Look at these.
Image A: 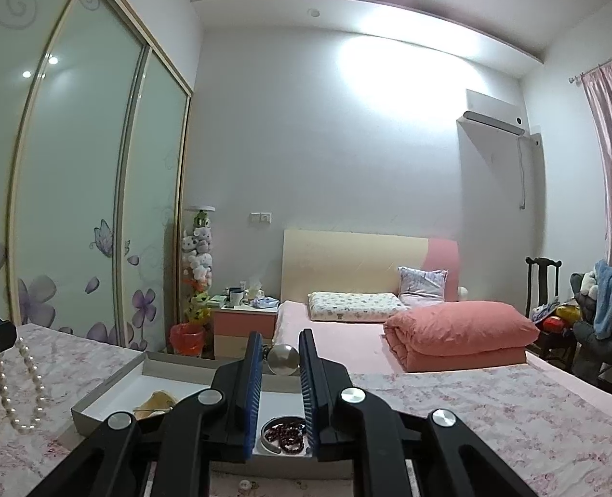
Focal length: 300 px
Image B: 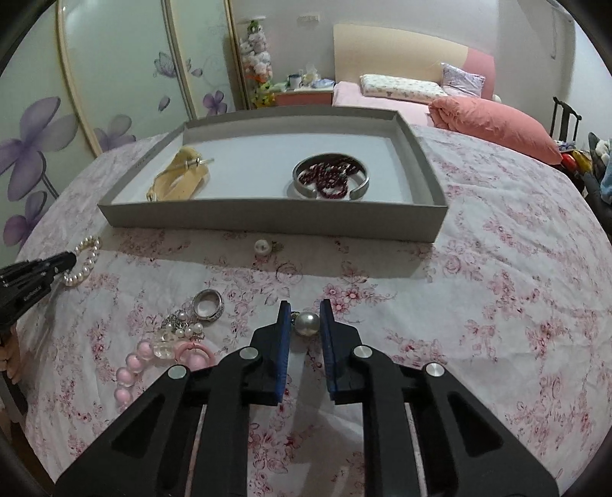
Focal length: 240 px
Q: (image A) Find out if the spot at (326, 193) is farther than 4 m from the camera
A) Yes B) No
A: B) No
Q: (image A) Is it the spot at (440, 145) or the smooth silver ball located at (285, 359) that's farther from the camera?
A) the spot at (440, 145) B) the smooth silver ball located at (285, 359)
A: A) the spot at (440, 145)
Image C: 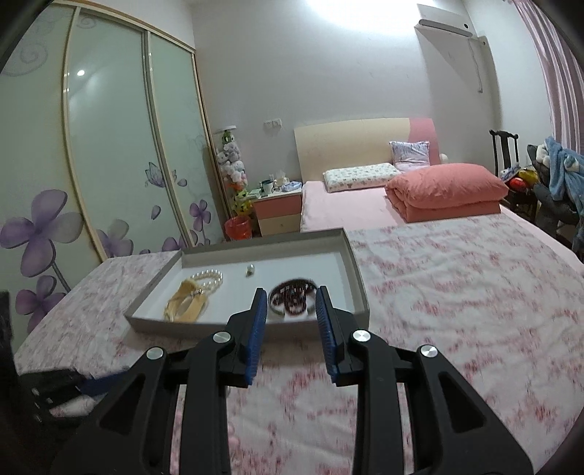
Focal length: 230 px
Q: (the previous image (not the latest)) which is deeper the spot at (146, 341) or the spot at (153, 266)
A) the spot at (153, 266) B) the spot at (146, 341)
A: A) the spot at (153, 266)
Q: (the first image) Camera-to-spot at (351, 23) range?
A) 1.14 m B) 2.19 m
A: B) 2.19 m
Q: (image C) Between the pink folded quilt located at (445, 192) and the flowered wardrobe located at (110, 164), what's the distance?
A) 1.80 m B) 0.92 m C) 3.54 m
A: A) 1.80 m
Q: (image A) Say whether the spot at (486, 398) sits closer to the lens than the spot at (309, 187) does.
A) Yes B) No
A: A) Yes
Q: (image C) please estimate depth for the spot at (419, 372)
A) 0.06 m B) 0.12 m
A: A) 0.06 m
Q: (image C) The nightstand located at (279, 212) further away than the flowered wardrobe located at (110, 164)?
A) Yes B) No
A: A) Yes
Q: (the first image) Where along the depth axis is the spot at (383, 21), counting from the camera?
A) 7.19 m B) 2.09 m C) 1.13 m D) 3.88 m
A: B) 2.09 m
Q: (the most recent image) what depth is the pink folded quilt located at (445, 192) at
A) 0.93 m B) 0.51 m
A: A) 0.93 m
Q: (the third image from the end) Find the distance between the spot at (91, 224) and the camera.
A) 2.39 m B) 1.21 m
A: B) 1.21 m
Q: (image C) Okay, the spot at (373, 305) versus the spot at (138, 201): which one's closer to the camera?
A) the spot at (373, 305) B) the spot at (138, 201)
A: A) the spot at (373, 305)
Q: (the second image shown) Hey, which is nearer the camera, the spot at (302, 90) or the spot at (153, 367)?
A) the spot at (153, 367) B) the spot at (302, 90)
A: A) the spot at (153, 367)
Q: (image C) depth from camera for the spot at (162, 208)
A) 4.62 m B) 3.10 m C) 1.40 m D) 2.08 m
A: C) 1.40 m
